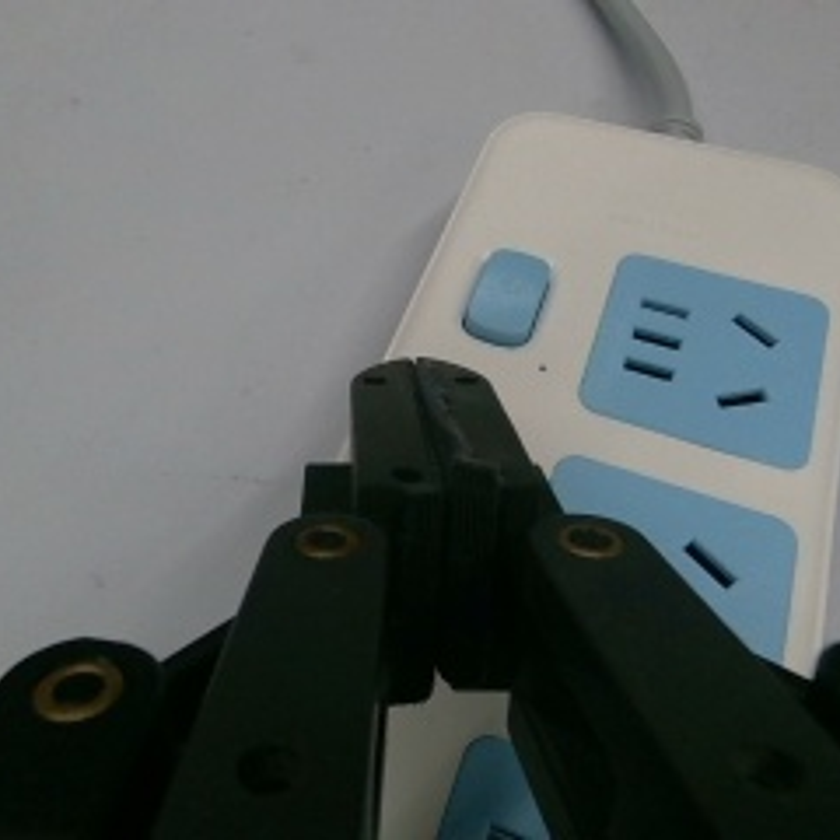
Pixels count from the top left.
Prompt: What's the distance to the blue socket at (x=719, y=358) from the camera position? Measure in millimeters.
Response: Maybe 122 millimeters.

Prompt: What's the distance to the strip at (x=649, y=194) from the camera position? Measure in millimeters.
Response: Maybe 141 millimeters.

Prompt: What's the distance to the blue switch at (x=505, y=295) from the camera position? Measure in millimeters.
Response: Maybe 129 millimeters.

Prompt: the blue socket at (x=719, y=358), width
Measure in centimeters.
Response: Something like 3.4 centimeters.

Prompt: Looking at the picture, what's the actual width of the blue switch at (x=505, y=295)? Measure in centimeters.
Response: roughly 1.2 centimeters

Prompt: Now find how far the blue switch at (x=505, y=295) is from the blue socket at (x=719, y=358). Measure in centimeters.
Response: Approximately 3.6 centimeters.

